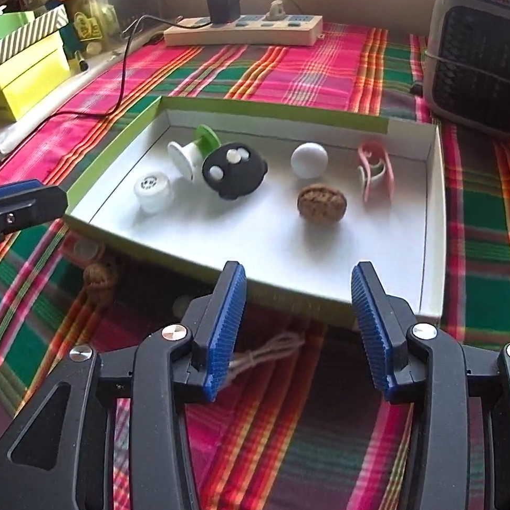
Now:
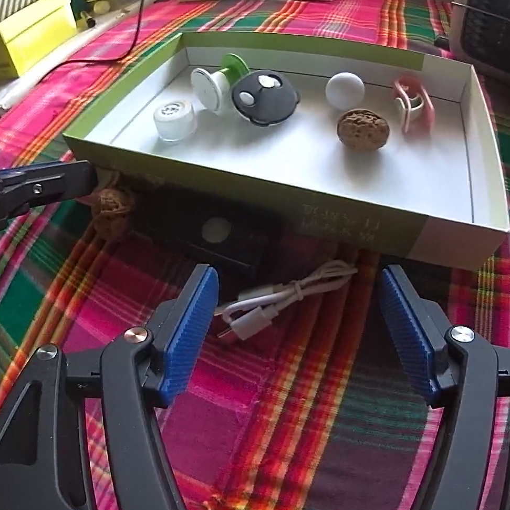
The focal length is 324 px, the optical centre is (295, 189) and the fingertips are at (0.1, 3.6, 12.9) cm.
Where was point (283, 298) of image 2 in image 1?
[239, 365]
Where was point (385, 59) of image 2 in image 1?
[351, 124]
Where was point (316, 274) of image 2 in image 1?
[267, 347]
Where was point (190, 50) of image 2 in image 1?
[170, 112]
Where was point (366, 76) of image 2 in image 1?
[334, 140]
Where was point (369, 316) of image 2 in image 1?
[314, 379]
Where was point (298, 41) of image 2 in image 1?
[268, 108]
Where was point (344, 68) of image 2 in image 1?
[311, 134]
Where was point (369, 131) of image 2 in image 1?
[324, 209]
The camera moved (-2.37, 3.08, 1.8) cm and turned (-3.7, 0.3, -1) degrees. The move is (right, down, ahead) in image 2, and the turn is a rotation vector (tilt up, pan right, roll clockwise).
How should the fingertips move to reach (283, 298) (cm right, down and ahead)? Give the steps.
Match in image 1: (239, 365)
Lens distortion: too large to triangulate
Depth ~ 12.0 cm
Right of the camera ~ -0.4 cm
Down from the camera ~ 4.2 cm
Offset = (right, down, depth) - fingertips = (-0.4, 4.2, 12.0) - (0.1, 3.6, 12.9) = (-0.5, 0.6, -0.9) cm
Would the fingertips close on that exact spot? yes
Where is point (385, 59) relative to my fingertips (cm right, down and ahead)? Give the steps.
Match in image 1: (351, 124)
Lens distortion: too large to triangulate
Depth ~ 21.3 cm
Right of the camera ~ 6.5 cm
Down from the camera ~ -9.3 cm
Offset = (right, down, depth) - fingertips = (6.5, -9.3, 21.3) - (0.1, 3.6, 12.9) = (6.4, -12.9, 8.4) cm
Would the fingertips close on that exact spot? no
